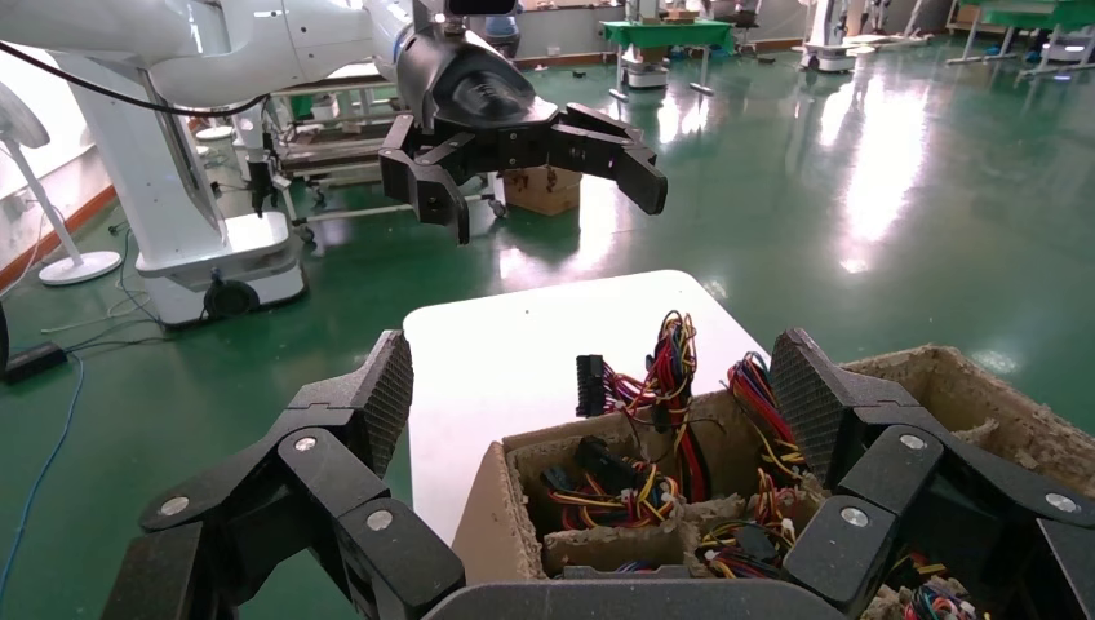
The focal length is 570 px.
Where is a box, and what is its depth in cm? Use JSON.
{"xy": [541, 187], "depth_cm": 306.4}
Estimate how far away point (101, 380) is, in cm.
189.2
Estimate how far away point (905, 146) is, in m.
3.52
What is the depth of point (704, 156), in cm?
351.1
